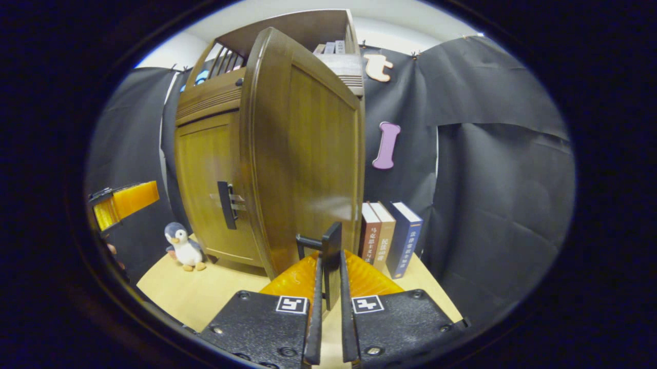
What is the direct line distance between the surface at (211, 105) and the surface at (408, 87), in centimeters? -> It's about 111.3 centimeters.
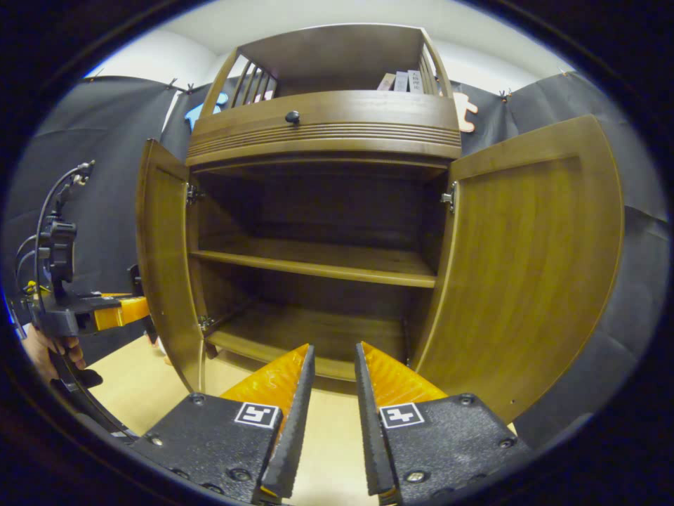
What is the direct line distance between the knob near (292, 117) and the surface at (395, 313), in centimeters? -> It's about 66.6 centimeters.
